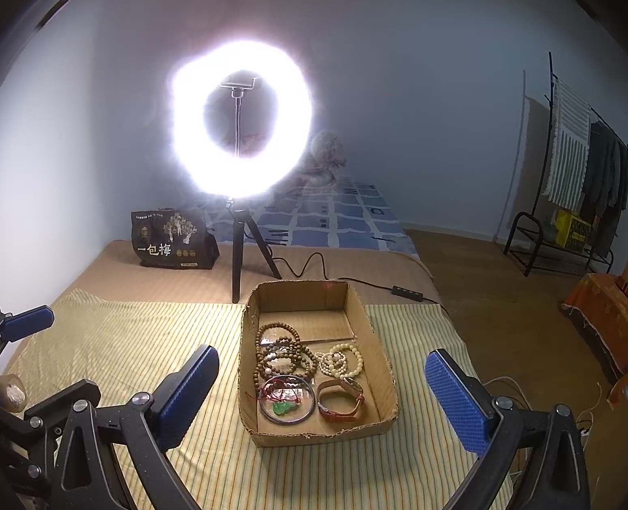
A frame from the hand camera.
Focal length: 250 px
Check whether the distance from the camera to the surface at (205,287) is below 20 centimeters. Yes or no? no
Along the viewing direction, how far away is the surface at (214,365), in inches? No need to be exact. The depth is 4 inches.
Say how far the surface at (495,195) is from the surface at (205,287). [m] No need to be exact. About 2.08 meters.
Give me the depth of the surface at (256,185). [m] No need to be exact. That's 0.41 meters.
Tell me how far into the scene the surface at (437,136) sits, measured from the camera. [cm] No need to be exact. Looks like 146 centimeters.
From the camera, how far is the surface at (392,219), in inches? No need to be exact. 39 inches, roughly.
